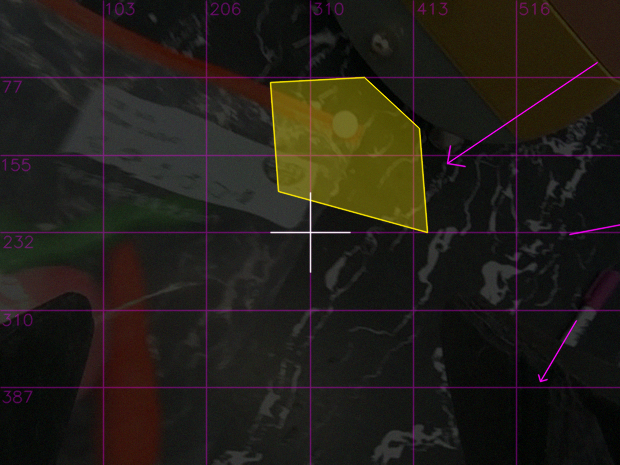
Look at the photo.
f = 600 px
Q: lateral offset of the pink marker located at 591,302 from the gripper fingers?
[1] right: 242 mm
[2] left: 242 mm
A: 1
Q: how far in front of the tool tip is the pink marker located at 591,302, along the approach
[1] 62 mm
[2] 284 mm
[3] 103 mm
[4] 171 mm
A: 4
